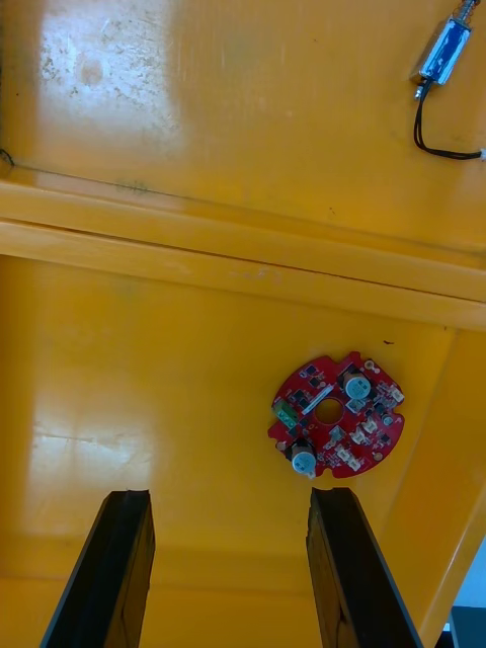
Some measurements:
The camera is separated from the green terminal block at (288, 415) by 262mm.
The distance from the camera to the round red circuit board at (367, 423) is 274mm.
The breadth of the round red circuit board at (367, 423) is about 88mm.
